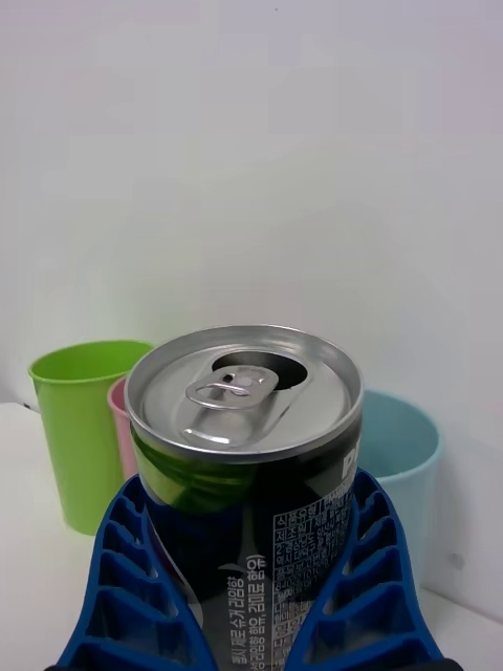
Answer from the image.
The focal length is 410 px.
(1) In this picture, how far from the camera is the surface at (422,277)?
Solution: Approx. 37 cm
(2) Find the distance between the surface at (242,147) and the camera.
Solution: Approx. 44 cm
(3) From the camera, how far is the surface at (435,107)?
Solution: Approx. 33 cm
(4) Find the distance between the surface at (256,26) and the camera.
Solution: Approx. 40 cm
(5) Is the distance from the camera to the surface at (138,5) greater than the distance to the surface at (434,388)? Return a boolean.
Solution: True
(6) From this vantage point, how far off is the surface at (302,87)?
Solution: Approx. 39 cm
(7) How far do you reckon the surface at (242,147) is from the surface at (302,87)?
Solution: Approx. 8 cm
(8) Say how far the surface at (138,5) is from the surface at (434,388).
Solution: Approx. 53 cm
